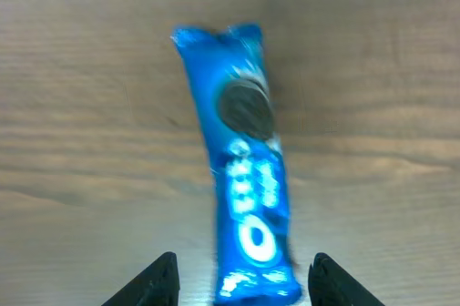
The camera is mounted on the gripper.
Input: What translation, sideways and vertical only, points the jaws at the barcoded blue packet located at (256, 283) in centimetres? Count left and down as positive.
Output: [-1.0, 7.3]
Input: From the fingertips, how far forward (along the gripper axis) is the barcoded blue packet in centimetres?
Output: 5.9
